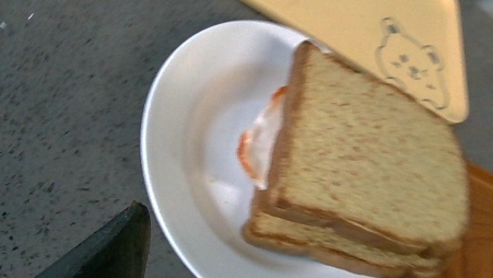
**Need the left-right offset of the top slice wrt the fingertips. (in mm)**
For the top slice: 44 millimetres to the right.

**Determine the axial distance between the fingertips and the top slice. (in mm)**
About 143 millimetres, forward only.

